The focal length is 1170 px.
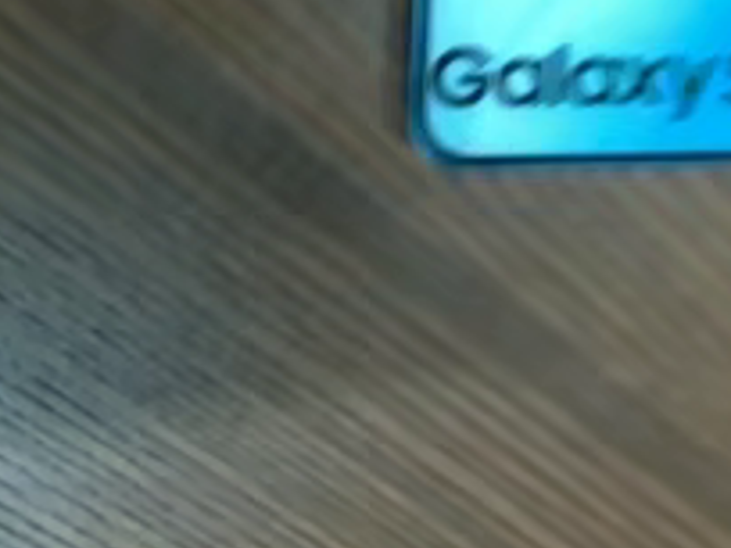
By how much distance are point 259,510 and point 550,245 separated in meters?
0.07

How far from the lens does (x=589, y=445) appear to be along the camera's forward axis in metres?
0.20

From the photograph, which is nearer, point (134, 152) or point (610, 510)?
point (134, 152)

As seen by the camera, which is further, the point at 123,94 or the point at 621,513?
the point at 621,513

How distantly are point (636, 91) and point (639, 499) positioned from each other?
0.08 m

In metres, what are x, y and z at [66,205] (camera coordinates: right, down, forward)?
(-0.044, -0.010, 0.172)

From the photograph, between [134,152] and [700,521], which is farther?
[700,521]

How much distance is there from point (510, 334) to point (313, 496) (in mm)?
43

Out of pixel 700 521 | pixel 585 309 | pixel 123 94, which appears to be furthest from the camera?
pixel 700 521

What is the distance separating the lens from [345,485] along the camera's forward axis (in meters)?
0.20

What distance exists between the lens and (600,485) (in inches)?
8.20

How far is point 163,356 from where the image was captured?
185mm

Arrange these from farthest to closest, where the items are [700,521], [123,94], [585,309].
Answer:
[700,521]
[585,309]
[123,94]

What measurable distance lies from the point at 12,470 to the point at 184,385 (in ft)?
0.10

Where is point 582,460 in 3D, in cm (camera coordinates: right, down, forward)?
(3.8, 3.2, 20.5)

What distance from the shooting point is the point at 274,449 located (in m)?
0.20

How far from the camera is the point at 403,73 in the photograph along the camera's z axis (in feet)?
0.56

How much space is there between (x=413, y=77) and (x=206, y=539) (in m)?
0.09

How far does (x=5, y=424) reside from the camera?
0.609ft

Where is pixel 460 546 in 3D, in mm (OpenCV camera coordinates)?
(17, 47, 209)

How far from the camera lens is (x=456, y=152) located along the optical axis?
170 mm

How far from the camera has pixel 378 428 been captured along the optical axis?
0.20 m

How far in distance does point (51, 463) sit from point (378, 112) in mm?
77
